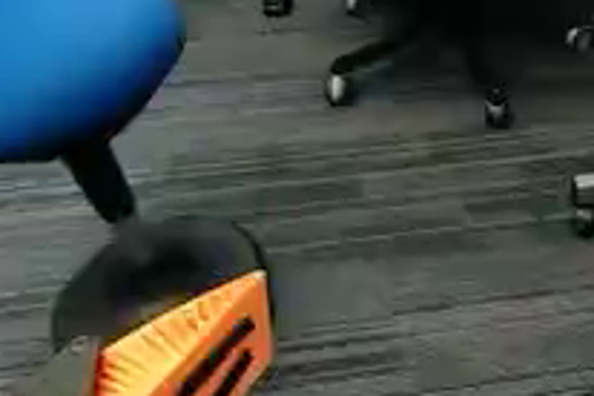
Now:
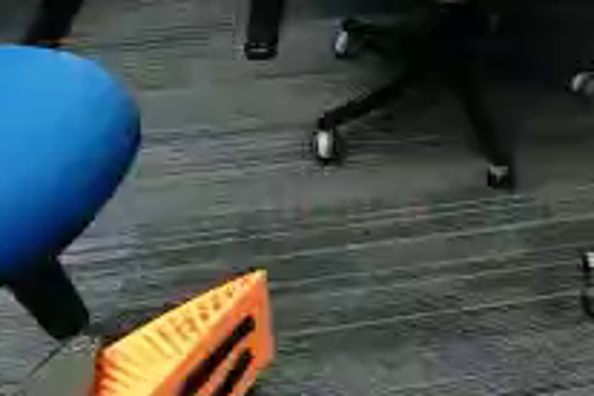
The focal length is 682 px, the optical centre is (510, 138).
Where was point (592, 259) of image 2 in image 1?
[580, 182]
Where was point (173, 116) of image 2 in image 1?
[198, 64]
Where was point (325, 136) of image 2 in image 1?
[337, 80]
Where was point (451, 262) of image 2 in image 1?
[453, 189]
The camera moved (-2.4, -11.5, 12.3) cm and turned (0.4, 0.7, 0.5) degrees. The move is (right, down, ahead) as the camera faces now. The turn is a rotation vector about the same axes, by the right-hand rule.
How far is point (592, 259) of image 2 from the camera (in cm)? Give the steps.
In image 1: (580, 182)
Lens distortion: small
Without the rotation = (580, 182) rotated by (-0.4, -0.7, -0.5) degrees = (572, 186)
Parallax in y = 186 − 259 = -73 px
Pixels from centre = 186 − 138 = 48 px
Depth = (focal length × move down − pixels from centre × move ahead) / parallax = (682 × (-11.5) − 48 × 12.3) / (-73) = (-7843 − 590.4) / (-73) = -8433.4 / (-73) = 115.5 cm
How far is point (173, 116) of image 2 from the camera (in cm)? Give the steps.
In image 1: (198, 64)
Lens distortion: small
Without the rotation = (198, 64) rotated by (-0.4, -0.7, -0.5) degrees = (187, 71)
Parallax in y = 71 − 116 = -45 px
Pixels from centre = 71 − 138 = -67 px
Depth = (focal length × move down − pixels from centre × move ahead) / parallax = (682 × (-11.5) − (-67) × 12.3) / (-45) = (-7843 − (-824.1)) / (-45) = -7018.9 / (-45) = 156.0 cm
